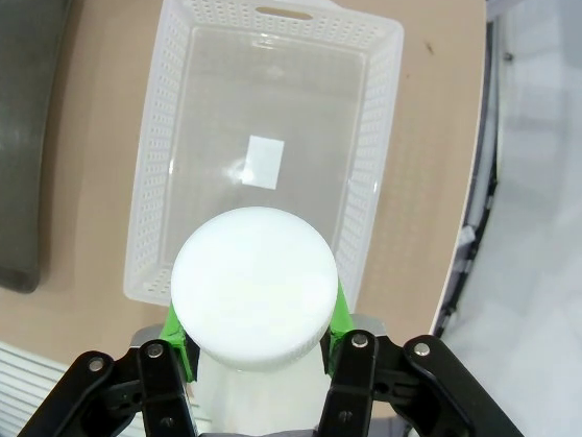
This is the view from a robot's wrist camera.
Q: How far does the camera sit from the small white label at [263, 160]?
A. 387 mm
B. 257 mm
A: A
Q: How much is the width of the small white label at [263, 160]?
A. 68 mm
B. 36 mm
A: B
